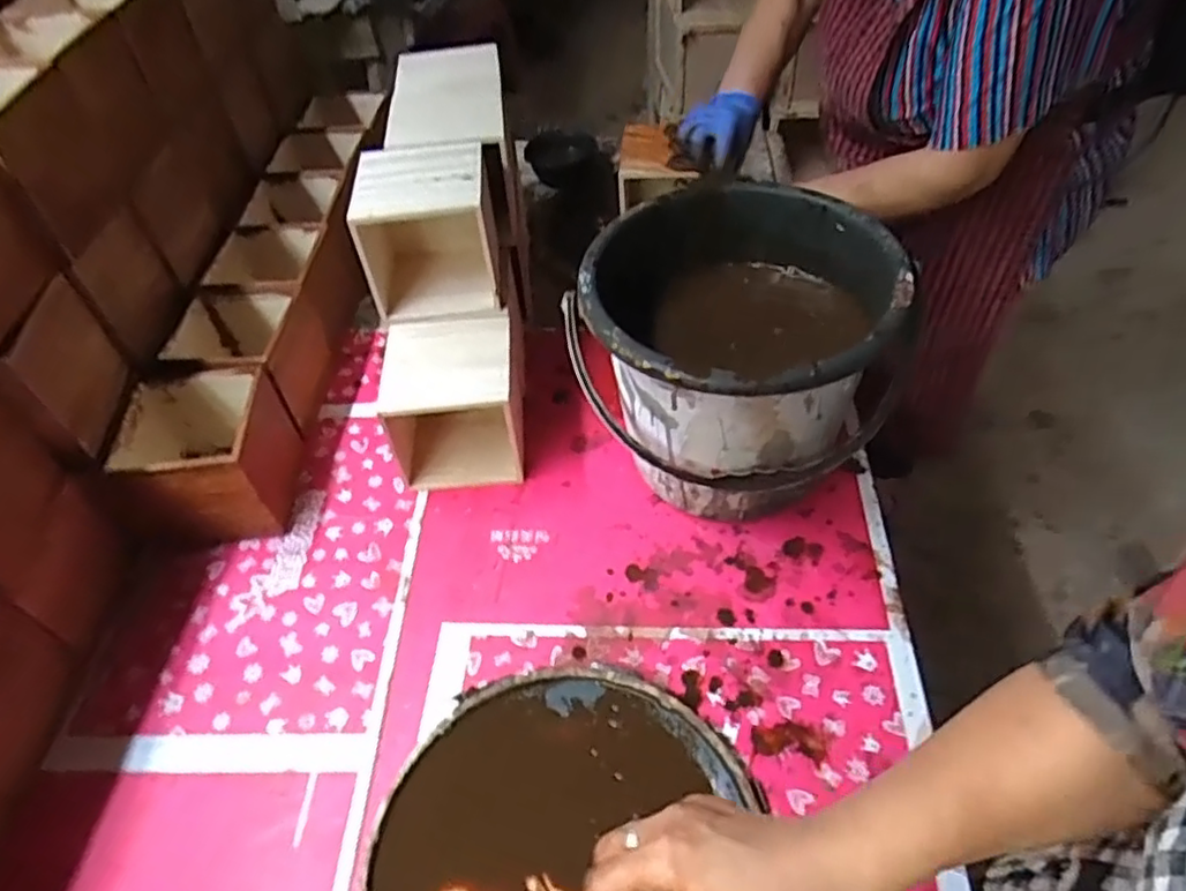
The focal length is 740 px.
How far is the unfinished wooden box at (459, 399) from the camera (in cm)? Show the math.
Edges: (449, 318), (449, 488)
Actual size ≈ 17.9 cm
Apparent size = 488 - 318 = 170 px
Depth = focal length · actual size / apparent size = 740 · 17.9 / 170 = 77.9 cm
